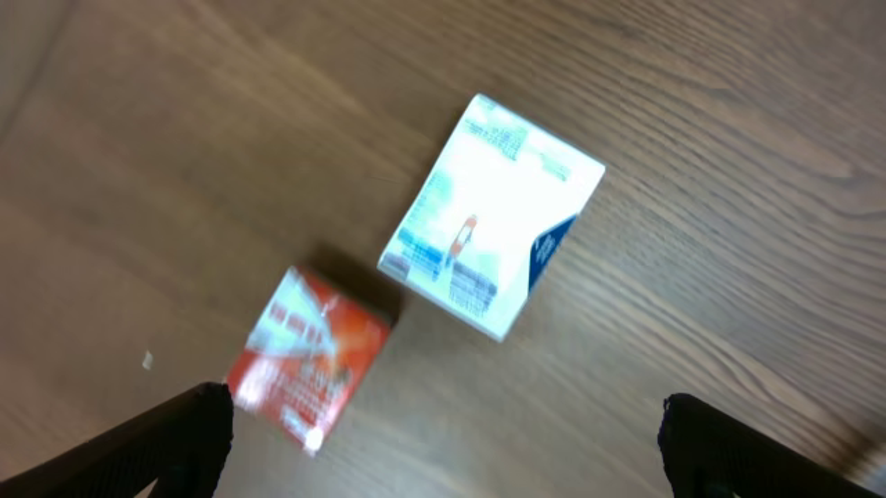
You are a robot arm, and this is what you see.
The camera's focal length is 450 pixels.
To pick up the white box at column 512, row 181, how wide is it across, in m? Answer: For the white box at column 512, row 181, the width is 0.077 meters.
